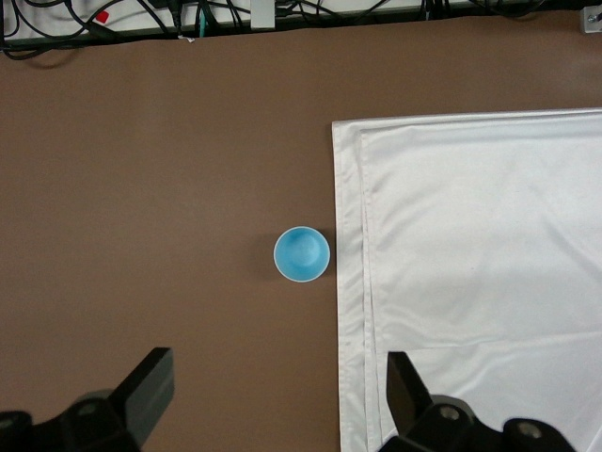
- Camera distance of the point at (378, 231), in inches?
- About 22.7 in.
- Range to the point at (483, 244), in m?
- About 0.573 m.
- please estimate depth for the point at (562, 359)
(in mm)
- About 571 mm.
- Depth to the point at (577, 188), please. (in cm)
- About 56.9 cm.
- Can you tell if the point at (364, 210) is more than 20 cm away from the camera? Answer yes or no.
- Yes.
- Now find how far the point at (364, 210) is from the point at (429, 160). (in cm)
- About 12.9 cm.
